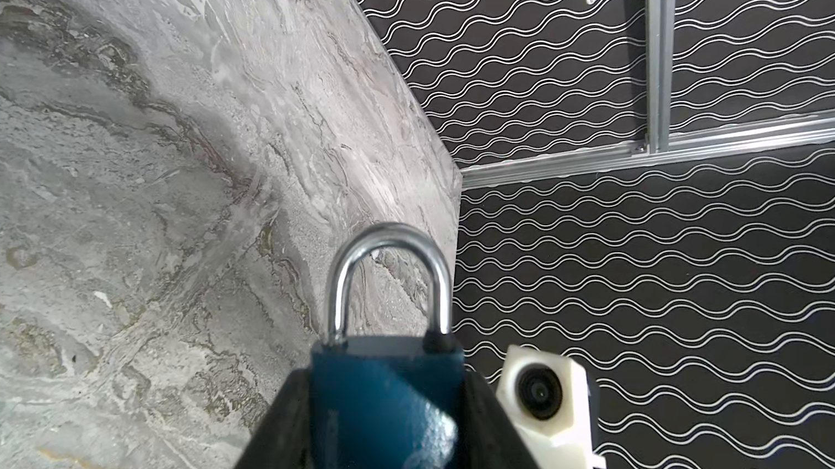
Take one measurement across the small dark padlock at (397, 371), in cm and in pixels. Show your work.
Actual span ≈ 3.5 cm
Edge pixels: (310, 371), (463, 371)
Span in the image = 463 - 310 = 153 px
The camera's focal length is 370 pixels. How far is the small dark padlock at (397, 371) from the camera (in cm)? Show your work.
Depth = focal length · actual span / span in the image = 370 · 3.5 / 153 = 8.5 cm
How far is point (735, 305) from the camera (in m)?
0.56
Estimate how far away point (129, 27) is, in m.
0.28
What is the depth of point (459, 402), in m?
0.08
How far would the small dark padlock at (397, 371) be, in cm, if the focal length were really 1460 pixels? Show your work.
Depth = focal length · actual span / span in the image = 1460 · 3.5 / 153 = 33.4 cm
